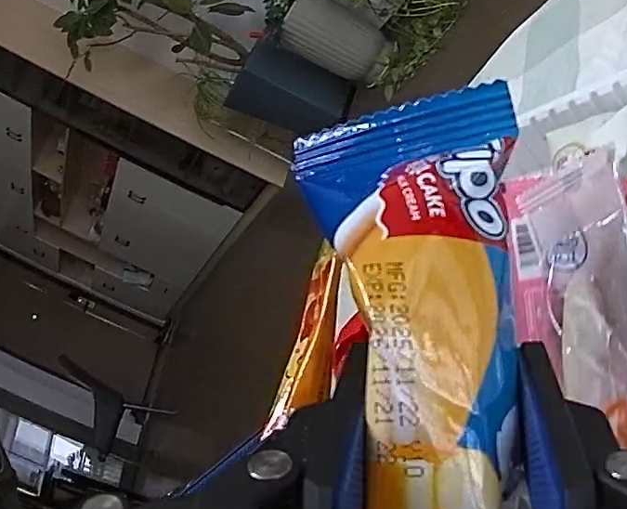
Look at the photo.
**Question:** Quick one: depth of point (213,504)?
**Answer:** about 75 millimetres

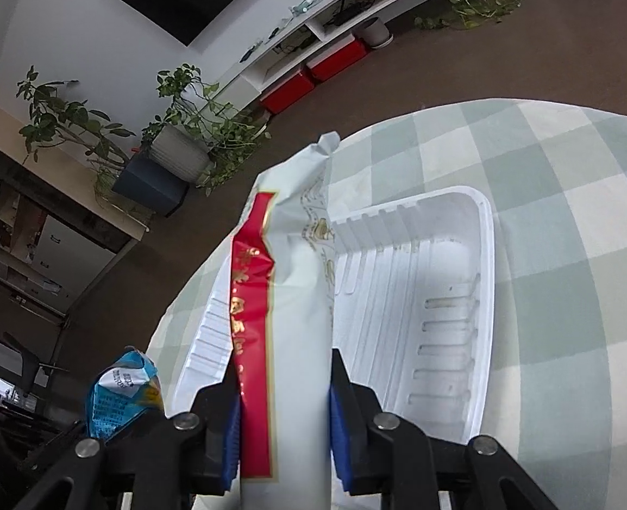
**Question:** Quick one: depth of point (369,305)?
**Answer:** about 232 millimetres

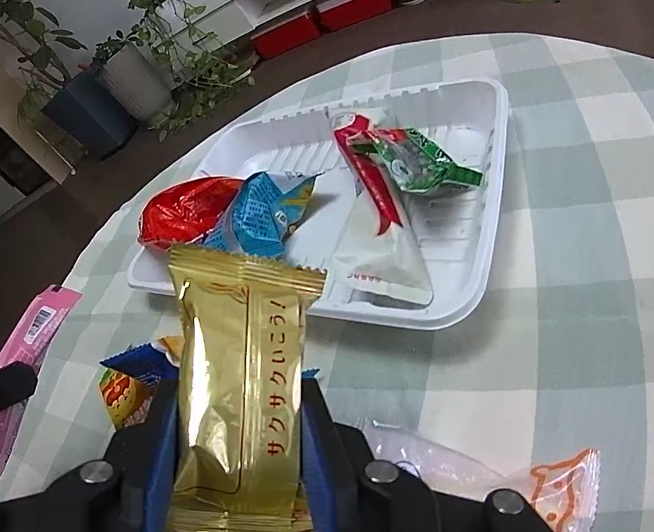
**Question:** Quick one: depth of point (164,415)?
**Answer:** about 89 millimetres

